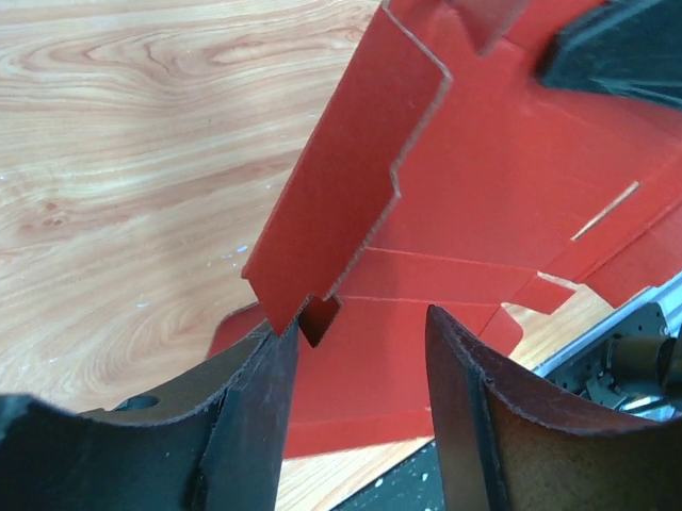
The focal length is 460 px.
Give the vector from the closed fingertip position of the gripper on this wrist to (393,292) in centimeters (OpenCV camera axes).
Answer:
(1.4, -0.5, 2.5)

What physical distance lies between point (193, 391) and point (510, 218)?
0.125 m

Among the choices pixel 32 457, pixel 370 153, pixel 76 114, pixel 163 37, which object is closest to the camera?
pixel 32 457

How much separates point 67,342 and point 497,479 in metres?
0.305

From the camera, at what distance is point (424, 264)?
6.57 inches

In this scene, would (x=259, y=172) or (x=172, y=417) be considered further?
(x=259, y=172)

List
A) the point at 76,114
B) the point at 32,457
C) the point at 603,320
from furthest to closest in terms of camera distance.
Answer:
the point at 603,320 → the point at 76,114 → the point at 32,457

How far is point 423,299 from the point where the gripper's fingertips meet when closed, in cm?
4.4

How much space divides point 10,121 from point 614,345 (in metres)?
0.566

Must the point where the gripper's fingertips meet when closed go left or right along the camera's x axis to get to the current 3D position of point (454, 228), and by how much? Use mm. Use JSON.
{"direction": "right", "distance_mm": 32}

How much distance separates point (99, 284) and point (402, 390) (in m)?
0.214

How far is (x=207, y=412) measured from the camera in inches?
2.65

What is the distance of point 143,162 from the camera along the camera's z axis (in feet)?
1.088

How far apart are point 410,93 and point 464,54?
3.2 cm

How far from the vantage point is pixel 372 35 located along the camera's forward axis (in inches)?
3.48

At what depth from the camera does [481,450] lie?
0.077 meters

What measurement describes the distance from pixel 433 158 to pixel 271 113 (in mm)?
273

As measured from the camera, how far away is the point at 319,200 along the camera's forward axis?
10.2cm

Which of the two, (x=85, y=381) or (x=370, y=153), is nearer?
(x=370, y=153)

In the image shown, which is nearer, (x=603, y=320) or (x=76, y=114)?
(x=76, y=114)

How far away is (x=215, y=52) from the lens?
36.3 cm

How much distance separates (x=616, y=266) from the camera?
0.207m

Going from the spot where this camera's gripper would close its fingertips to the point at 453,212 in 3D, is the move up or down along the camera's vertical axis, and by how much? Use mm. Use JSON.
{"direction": "up", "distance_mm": 33}

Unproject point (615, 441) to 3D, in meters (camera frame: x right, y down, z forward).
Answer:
(0.025, 0.017, 0.040)

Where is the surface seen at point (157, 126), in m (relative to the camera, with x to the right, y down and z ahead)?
(-0.132, -0.093, 0.339)

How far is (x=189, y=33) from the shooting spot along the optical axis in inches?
14.03

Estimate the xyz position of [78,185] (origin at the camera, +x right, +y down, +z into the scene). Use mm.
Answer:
(-174, -46, 314)
